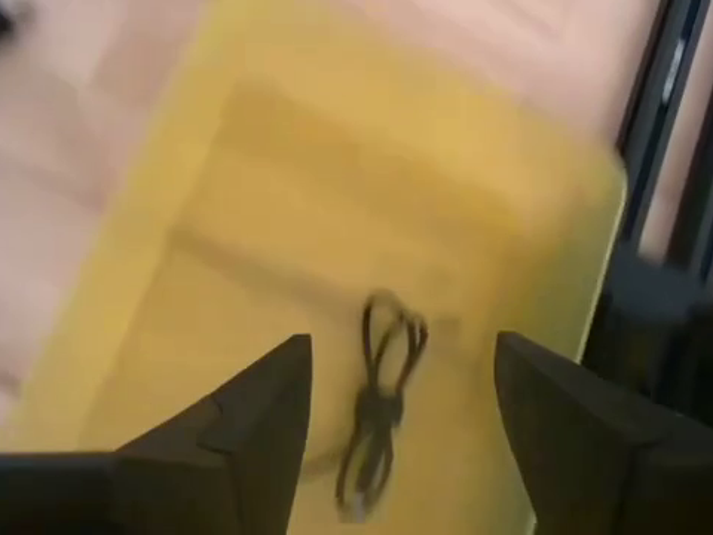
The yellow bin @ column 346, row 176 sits 16.2 cm from the gripper's fingertips.
